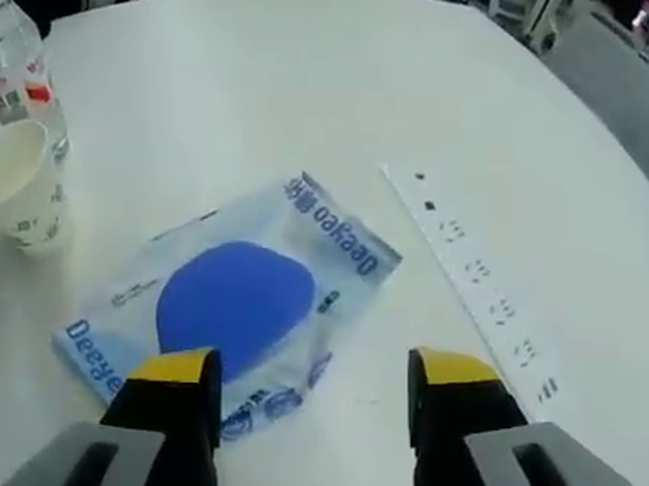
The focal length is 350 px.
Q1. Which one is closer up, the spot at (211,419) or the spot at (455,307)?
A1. spot at (211,419)

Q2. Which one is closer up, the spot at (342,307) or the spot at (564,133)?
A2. spot at (342,307)

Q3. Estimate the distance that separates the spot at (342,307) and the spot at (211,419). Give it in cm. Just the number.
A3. 15.2

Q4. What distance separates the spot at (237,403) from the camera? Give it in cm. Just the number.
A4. 18.4

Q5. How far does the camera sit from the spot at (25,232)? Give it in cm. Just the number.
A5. 16.0

